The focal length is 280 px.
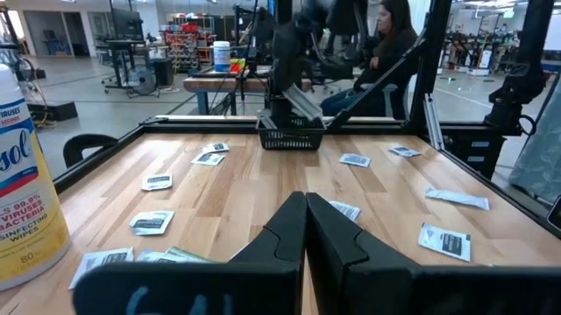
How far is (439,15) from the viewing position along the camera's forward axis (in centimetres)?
63.5

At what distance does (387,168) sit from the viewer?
56.5 cm

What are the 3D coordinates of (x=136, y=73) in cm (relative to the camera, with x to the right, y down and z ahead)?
(-200.7, -118.4, 386.3)

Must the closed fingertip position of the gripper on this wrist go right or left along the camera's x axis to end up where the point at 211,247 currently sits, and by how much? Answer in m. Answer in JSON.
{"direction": "left", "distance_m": 0.098}

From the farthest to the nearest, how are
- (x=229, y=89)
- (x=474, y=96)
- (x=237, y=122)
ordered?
(x=474, y=96) > (x=229, y=89) > (x=237, y=122)

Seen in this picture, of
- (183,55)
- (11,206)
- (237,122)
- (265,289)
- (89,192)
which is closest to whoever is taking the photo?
(265,289)

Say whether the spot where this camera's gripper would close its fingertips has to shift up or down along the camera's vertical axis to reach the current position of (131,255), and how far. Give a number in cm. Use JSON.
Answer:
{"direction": "down", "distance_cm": 9.3}

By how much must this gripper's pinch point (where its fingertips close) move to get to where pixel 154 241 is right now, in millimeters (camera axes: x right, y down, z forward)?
(-173, 84, 249)

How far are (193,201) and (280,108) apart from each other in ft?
1.073

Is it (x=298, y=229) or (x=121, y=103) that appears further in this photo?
(x=121, y=103)

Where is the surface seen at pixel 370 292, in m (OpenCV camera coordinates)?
(0.015, 0.023, 0.049)

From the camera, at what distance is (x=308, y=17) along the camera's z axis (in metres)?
0.465

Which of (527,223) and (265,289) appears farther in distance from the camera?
(527,223)

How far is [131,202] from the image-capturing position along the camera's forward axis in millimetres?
438

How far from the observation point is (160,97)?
3798mm

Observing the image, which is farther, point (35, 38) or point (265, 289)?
point (35, 38)

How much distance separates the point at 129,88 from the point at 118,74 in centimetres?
23.1

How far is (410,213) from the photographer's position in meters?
0.421

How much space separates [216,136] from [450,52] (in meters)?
4.672

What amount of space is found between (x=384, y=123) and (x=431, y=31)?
250 millimetres

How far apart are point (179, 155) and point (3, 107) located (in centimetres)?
35.9

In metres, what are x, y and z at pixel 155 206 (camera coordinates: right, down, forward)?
(-0.192, 0.071, 0.427)

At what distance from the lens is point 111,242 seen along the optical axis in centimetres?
35.3

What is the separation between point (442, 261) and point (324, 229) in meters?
0.325

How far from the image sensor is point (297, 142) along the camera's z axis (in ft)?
2.106

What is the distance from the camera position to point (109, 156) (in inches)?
23.12

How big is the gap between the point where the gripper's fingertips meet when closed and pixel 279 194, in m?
0.361
